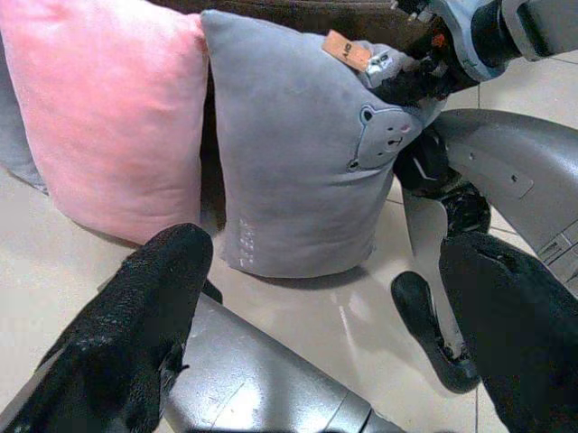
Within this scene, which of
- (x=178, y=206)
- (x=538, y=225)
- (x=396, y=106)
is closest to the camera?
(x=538, y=225)

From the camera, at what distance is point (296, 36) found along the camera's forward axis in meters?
0.344

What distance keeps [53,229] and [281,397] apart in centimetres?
61.7

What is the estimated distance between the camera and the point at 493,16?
0.843 ft

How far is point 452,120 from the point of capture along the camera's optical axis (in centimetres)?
38.7

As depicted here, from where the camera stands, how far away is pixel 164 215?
52.3 centimetres

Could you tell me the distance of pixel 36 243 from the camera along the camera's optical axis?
0.613 metres

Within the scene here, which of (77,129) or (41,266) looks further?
(41,266)

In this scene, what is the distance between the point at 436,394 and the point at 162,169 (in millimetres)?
534

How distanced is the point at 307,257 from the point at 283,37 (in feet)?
1.019

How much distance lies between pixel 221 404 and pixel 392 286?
541mm

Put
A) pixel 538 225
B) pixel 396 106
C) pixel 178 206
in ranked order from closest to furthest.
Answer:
pixel 538 225, pixel 396 106, pixel 178 206

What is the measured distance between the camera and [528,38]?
24.3cm

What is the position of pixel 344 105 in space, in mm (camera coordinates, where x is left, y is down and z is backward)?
(-51, -105, -350)

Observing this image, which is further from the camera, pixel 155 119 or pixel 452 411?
pixel 452 411

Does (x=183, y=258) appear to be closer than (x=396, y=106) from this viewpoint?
Yes

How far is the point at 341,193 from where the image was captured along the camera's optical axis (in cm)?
42.5

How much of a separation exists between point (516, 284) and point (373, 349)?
23.01 inches

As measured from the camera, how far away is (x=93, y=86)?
38.9cm

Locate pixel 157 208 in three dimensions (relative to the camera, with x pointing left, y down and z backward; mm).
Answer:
(186, -9, -512)

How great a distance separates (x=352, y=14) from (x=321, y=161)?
0.584ft

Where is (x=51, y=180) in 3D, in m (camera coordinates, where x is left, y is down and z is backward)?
(0.355, -0.051, -0.542)

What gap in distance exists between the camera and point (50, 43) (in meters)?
0.381
